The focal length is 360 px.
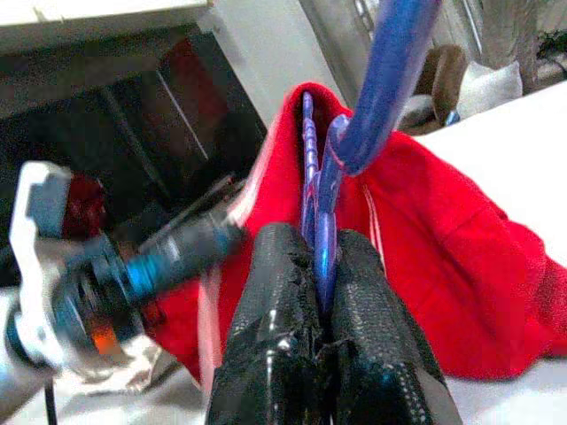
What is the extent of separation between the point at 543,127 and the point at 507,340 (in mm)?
405

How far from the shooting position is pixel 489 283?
20.6 cm

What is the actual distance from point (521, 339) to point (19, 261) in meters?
0.290

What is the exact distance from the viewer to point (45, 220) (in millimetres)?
200

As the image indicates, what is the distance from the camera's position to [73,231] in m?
0.216

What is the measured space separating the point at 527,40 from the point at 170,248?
1320 millimetres

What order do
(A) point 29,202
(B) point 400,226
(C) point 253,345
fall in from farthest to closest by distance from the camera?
1. (B) point 400,226
2. (A) point 29,202
3. (C) point 253,345

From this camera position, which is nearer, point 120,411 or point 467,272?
point 467,272

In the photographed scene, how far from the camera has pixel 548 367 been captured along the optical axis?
0.672ft

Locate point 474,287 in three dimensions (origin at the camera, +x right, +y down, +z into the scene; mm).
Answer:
(117, 47, 215)

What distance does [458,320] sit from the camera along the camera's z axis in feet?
0.741

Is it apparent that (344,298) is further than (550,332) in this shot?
No

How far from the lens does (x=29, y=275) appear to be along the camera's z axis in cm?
18.9

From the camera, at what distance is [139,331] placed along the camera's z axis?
0.194 m

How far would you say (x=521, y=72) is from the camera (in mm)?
1103

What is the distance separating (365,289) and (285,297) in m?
0.015

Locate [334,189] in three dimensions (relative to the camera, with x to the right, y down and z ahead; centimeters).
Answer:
(1.0, -0.4, 7.2)

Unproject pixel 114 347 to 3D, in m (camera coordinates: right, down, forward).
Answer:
(-0.092, 0.075, 0.193)

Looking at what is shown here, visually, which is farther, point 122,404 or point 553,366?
point 122,404

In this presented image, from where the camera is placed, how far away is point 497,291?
0.673 ft

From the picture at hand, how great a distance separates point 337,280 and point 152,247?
0.147 meters

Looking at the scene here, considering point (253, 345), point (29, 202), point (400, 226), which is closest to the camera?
point (253, 345)
